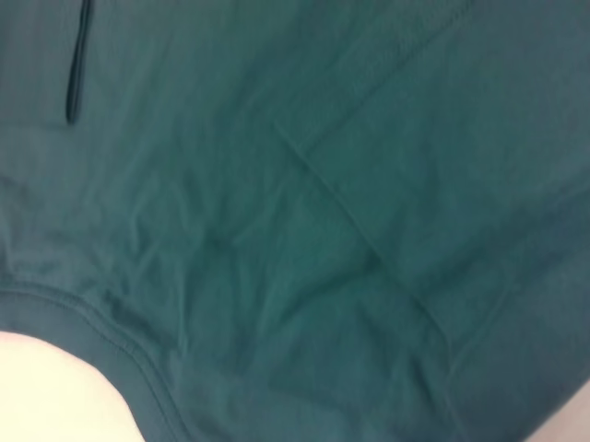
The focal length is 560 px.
Of the surface at x=388, y=157 and the surface at x=129, y=70, the one in front from the camera's view is the surface at x=388, y=157.
Looking at the surface at x=242, y=404 and the surface at x=513, y=381, the one further back is the surface at x=242, y=404.
The distance of the surface at x=63, y=367 from the surface at x=99, y=343 is about 3.1cm.
The surface at x=165, y=255 is at a depth of 26.8cm.
